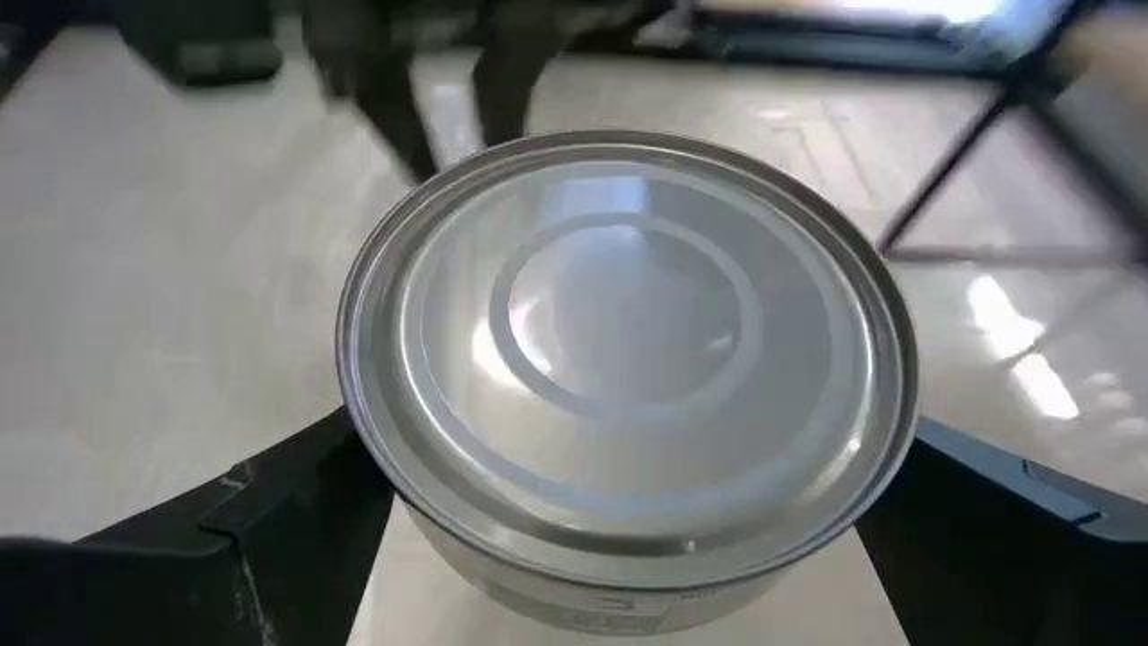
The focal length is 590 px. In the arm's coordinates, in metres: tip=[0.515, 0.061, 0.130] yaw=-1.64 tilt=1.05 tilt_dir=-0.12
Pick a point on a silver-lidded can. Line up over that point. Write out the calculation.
Silver-lidded can: at (628, 352)
Spot straight below the gripper: (629, 422)
Offset right in the picture ≈ -0.005 m
Offset up in the picture ≈ -0.004 m
Picture right, in the arm's axes = (cos(yaw), sin(yaw)) = (cos(-1.64), sin(-1.64)) = (-0.069, -0.998)
Picture up, in the arm's axes = (-sin(yaw), cos(yaw)) = (0.998, -0.069)
Move = offset right * picture right + offset up * picture up = -0.005 * (-0.069, -0.998) + (-0.004) * (0.998, -0.069) = (-0.004, 0.005) m
Target = tip + move = (0.515, 0.061) + (-0.004, 0.005) = (0.511, 0.066) m
Length of the move = sqrt((-0.004)^2 + 0.005^2) = 0.006 m
Already lined up (within 0.02 m)? 0.006 < 0.02, so yes
